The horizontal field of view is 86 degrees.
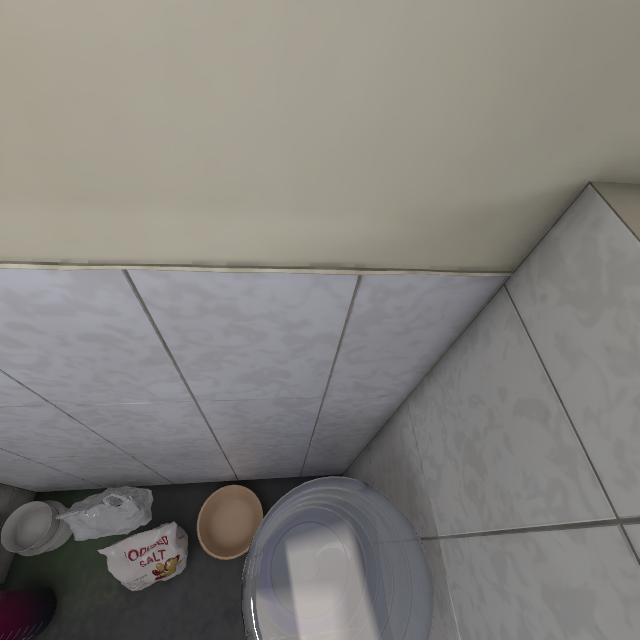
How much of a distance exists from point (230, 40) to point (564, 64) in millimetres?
173

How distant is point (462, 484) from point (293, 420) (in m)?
0.318

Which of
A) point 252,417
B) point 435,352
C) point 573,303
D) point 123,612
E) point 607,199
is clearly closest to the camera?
point 607,199

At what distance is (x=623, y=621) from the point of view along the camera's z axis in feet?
0.705

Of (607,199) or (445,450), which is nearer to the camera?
(607,199)

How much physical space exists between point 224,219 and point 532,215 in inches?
9.29

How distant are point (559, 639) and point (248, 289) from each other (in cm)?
37.7

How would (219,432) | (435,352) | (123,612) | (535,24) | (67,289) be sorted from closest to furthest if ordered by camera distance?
(535,24), (67,289), (435,352), (219,432), (123,612)

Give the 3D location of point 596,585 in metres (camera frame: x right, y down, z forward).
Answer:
(0.190, 0.183, 0.233)

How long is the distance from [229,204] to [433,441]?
1.356ft

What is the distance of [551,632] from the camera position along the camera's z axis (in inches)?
10.69

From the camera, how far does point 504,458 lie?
1.077 ft

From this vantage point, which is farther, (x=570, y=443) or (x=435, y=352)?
(x=435, y=352)

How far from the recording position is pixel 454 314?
1.212 feet

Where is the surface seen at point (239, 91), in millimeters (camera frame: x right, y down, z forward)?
(-43, -121, 179)

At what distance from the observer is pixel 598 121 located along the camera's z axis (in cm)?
20.6

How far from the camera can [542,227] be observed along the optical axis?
0.275 meters

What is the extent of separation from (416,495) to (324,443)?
0.289 m

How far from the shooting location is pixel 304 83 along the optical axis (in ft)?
0.585

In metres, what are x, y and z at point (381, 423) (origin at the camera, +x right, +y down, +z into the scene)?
(0.125, 0.210, 0.687)

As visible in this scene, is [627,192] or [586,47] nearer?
[586,47]

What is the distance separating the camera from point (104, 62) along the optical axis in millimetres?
165

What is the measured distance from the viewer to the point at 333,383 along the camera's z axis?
0.503 meters
